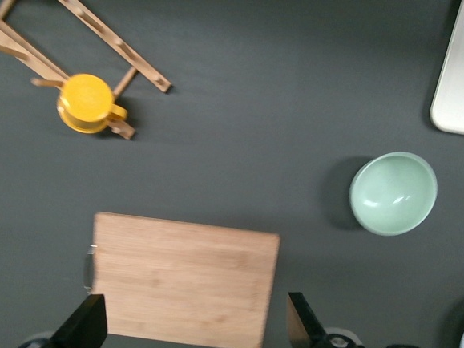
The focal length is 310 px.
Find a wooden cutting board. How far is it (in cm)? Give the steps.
Position in the image: (181, 282)
Edge pixels: (94, 271), (270, 293)
Apparent size = sqrt((270 - 94)^2 + (293 - 271)^2) = 177 px
Physical size ≈ 33.2 cm
Depth = focal length * physical size / apparent size = 310 * 33.2 / 177 = 58.1 cm
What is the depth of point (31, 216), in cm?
57.0
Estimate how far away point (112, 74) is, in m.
0.521
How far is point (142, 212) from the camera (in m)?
0.565
